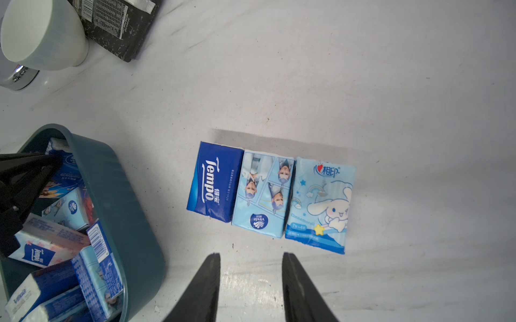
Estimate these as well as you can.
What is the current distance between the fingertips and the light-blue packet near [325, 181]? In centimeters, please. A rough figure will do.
10 cm
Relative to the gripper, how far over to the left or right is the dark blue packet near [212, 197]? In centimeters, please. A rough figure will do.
left by 4 cm
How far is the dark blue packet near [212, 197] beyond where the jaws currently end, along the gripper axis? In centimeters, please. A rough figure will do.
9 cm
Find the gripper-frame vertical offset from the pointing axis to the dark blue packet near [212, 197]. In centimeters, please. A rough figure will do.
down by 3 cm
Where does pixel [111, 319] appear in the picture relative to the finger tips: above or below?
below
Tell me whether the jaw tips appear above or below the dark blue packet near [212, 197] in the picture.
below
